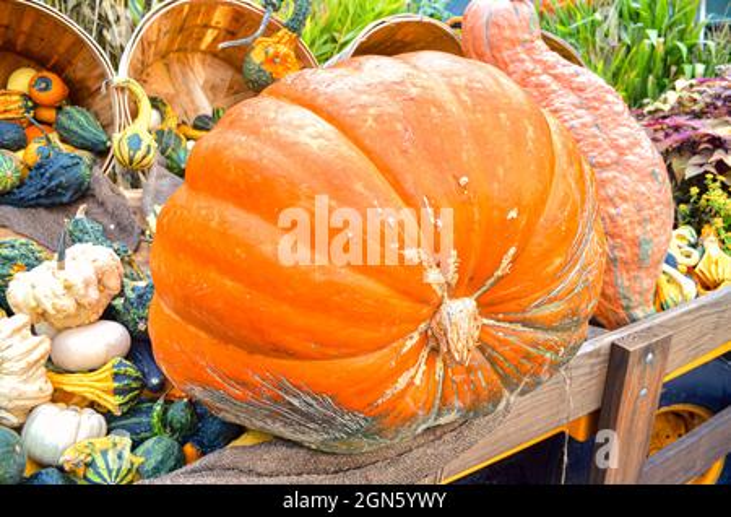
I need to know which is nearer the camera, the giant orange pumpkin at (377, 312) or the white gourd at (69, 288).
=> giant orange pumpkin
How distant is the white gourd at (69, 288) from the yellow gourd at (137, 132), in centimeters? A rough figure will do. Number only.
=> 61
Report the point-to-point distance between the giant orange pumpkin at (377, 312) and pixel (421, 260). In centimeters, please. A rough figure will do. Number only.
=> 8
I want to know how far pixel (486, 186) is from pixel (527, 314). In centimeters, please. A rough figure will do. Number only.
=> 19
